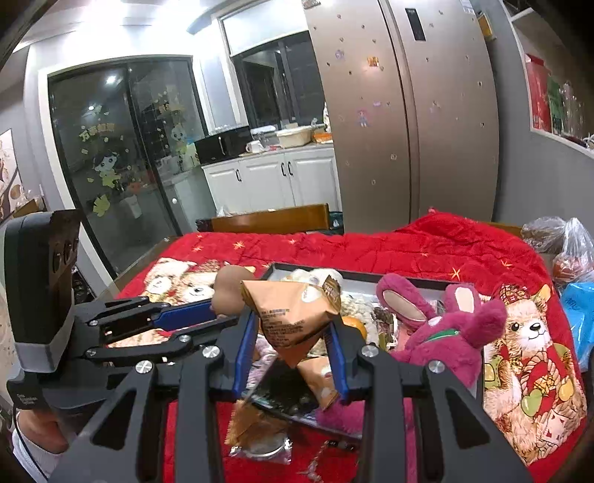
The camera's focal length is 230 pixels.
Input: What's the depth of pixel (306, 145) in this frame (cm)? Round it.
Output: 164 centimetres
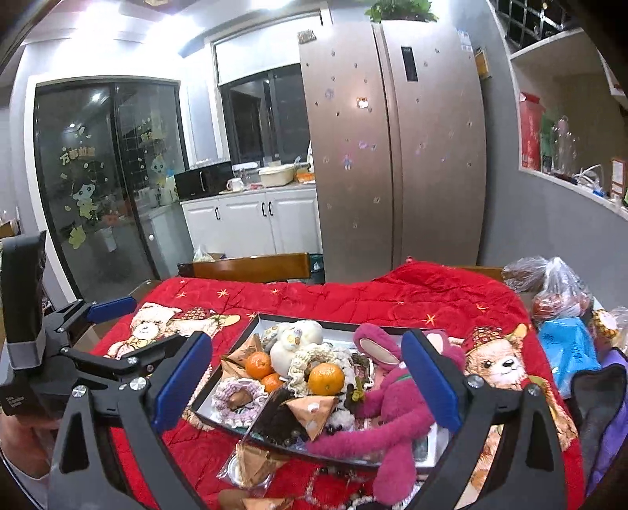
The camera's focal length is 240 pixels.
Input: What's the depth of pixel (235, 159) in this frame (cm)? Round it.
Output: 215 centimetres
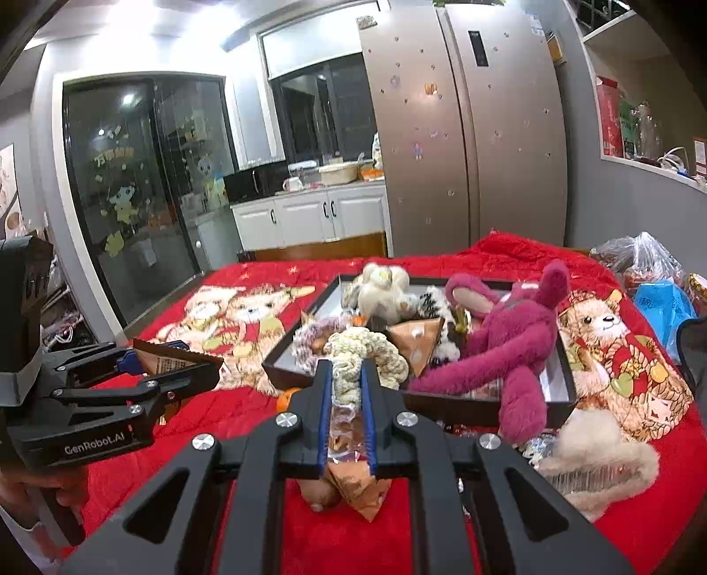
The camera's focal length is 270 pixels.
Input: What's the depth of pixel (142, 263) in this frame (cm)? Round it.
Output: 145 centimetres
